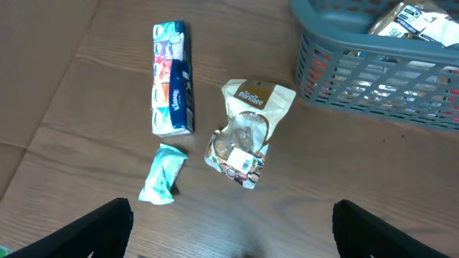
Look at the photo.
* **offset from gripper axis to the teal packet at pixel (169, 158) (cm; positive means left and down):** 12, 18
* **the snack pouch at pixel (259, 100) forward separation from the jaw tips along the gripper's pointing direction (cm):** 38
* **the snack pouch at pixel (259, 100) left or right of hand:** right
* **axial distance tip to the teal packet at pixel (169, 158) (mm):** 317
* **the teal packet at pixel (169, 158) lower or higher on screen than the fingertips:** higher
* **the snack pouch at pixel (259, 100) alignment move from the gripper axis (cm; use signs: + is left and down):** -6, 8
